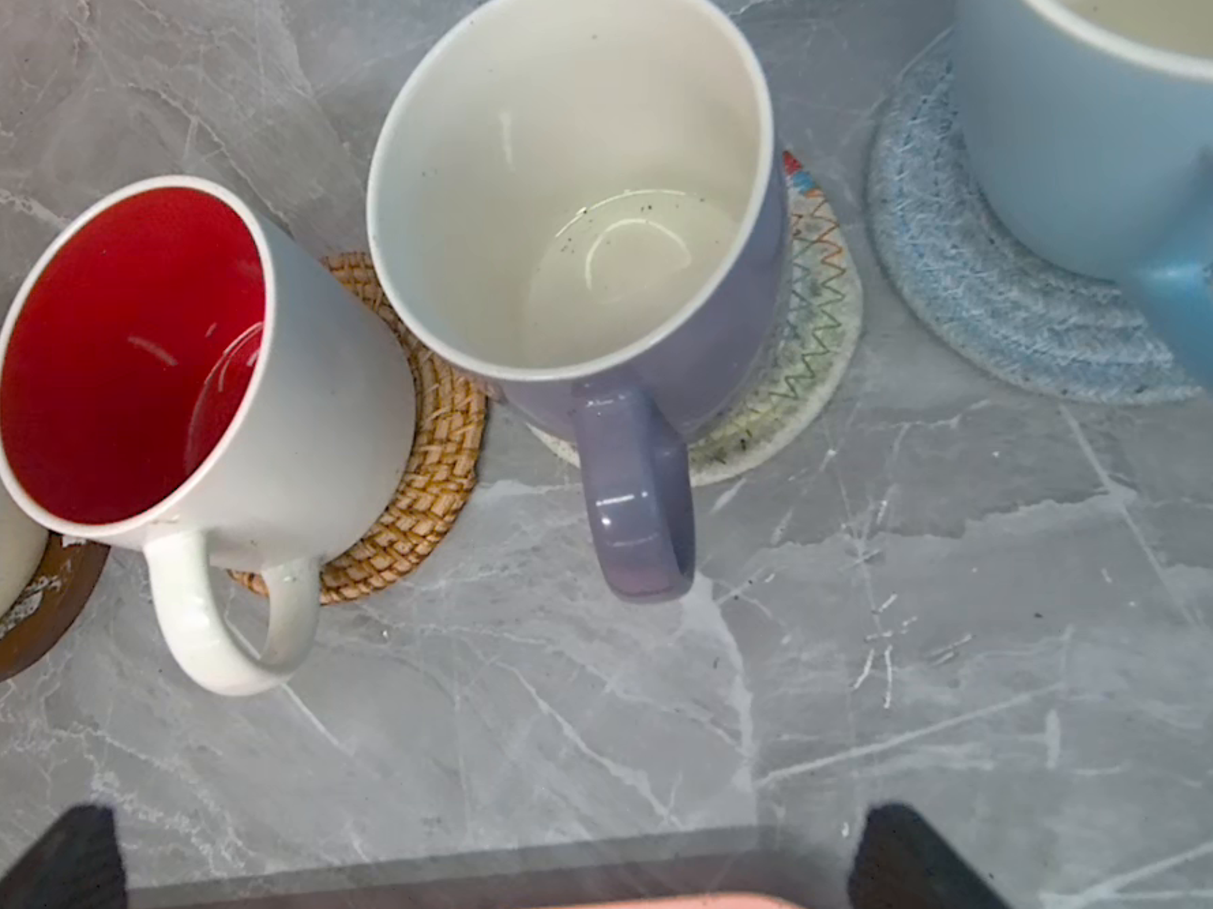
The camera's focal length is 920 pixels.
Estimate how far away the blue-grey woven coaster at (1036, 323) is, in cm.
22.9
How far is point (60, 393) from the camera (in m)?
0.245
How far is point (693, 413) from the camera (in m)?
0.206
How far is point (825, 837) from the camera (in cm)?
21.2
